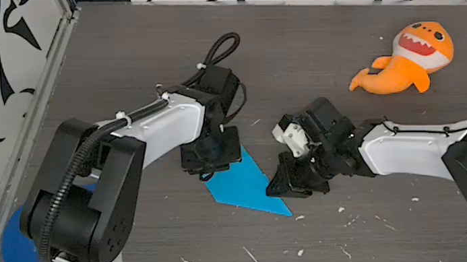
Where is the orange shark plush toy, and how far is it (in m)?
(419, 48), 1.048 m
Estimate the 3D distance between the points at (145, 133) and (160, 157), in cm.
6.2
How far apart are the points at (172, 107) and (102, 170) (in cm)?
16.2
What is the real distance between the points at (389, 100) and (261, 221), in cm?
36.8
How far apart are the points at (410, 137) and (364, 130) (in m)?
0.113
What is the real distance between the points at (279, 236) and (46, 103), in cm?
58.8
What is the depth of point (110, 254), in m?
0.516
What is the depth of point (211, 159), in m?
0.853
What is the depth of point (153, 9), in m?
1.263
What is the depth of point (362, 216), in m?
0.905
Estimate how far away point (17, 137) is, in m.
1.069
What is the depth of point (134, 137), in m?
0.541
